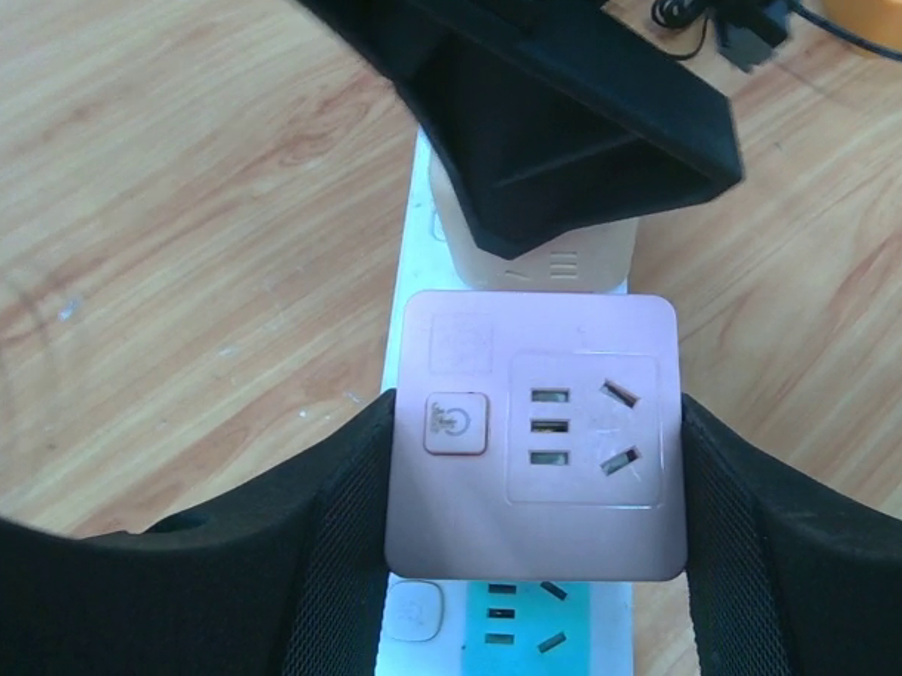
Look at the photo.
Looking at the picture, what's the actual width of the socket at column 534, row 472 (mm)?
57 millimeters
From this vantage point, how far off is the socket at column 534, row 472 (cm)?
12.5 centimeters
